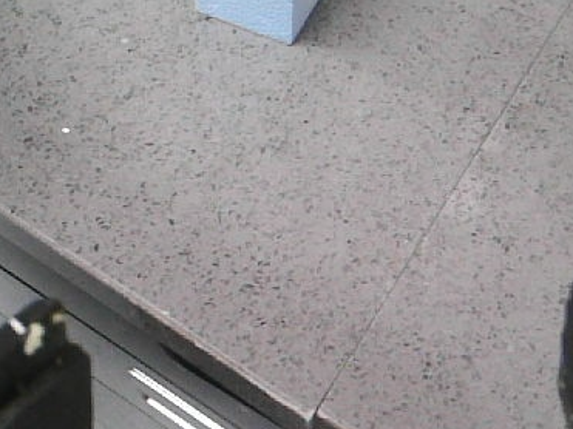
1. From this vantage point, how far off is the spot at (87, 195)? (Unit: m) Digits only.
0.361
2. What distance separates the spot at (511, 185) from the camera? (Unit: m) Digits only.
0.368
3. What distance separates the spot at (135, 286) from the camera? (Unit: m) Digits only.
0.340
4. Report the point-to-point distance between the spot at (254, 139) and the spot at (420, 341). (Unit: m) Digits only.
0.126
